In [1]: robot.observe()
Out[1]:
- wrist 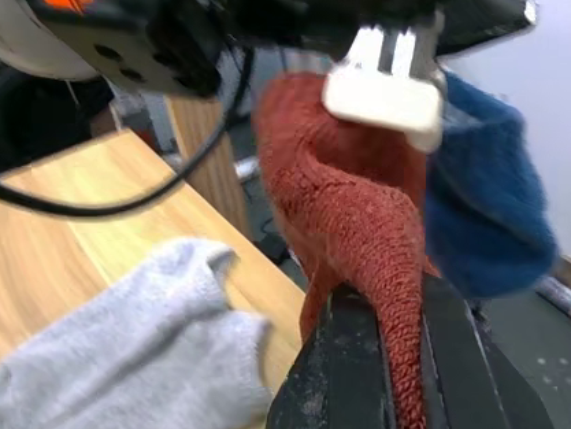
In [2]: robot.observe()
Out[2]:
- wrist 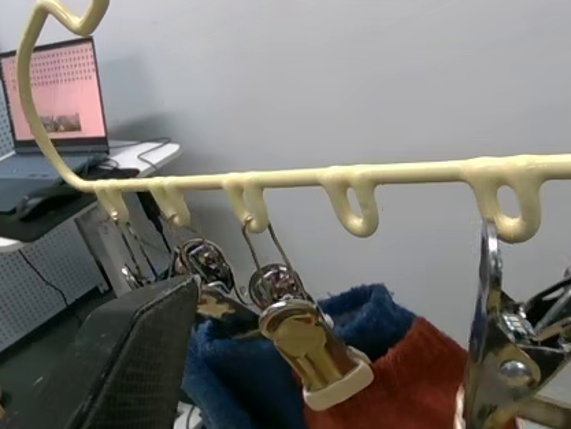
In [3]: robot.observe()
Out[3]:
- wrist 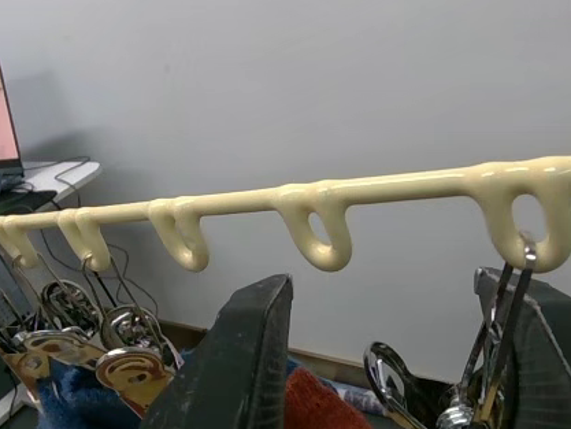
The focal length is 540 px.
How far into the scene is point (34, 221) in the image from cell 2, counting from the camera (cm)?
Approximately 93.8 cm

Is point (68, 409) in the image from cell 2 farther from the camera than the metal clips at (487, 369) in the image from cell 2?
No

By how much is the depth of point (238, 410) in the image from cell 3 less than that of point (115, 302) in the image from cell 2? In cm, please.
2.3 cm

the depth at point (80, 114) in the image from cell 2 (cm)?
Approximately 118.4 cm

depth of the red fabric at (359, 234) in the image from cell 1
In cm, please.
Approximately 8.2 cm

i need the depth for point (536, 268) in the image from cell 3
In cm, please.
Approximately 7.7 cm

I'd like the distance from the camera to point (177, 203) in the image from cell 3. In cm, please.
Approximately 10.5 cm

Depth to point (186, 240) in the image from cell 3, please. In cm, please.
Approximately 10.8 cm

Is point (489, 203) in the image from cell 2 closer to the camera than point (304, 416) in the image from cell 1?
No

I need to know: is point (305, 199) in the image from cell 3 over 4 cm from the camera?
Yes

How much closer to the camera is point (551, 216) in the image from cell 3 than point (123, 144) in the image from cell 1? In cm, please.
50.3 cm

